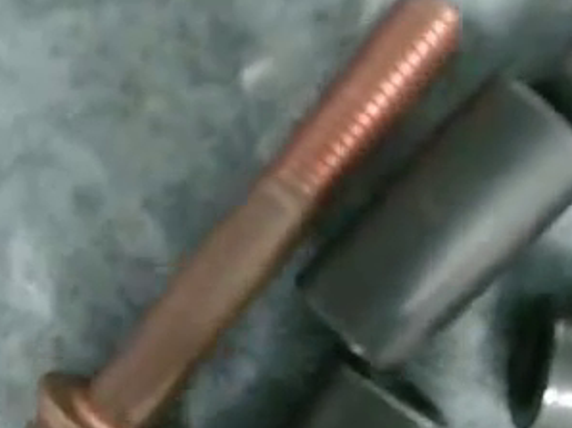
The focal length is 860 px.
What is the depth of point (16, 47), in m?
0.096
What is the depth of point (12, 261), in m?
0.103
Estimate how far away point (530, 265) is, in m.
0.101
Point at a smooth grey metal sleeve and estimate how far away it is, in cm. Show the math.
Location: (505, 166)
Opposite edges: (336, 331), (557, 115)
Apparent size = sqrt((557 - 336)^2 + (331 - 115)^2) = 309 px
Physical size: about 3.1 cm
Distance from the camera = focal length * physical size / apparent size = 860 * 3.1 / 309 = 8.6 cm
